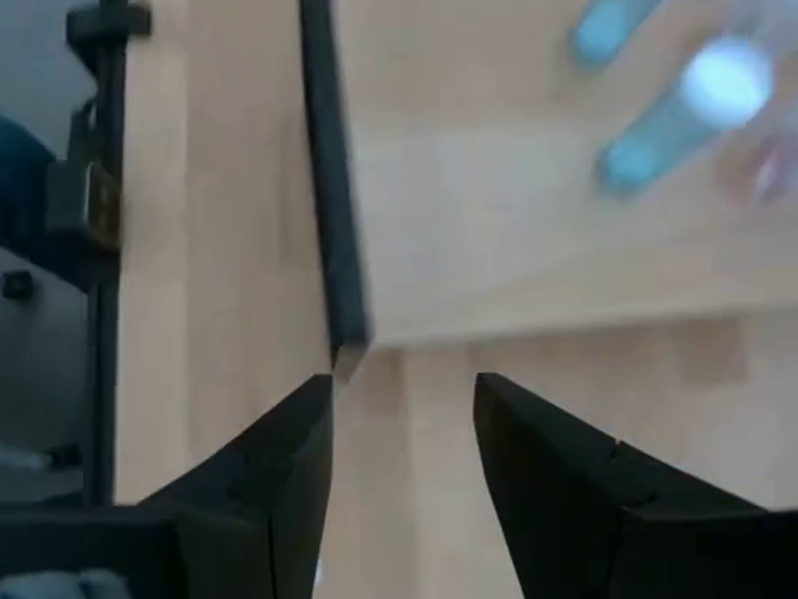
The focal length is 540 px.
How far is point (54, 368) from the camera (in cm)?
108.2
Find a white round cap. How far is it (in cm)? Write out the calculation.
Pixel: (727, 75)
Endpoints: (699, 52), (759, 112)
Size in the image = sqrt((759 - 699)**2 + (112 - 52)**2) = 85 px
Physical size ~ 2.7 cm
Distance = focal length * physical size / size in the image = 540 * 2.7 / 85 = 17.2 cm
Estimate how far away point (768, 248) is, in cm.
22.5
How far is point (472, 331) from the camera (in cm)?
21.1
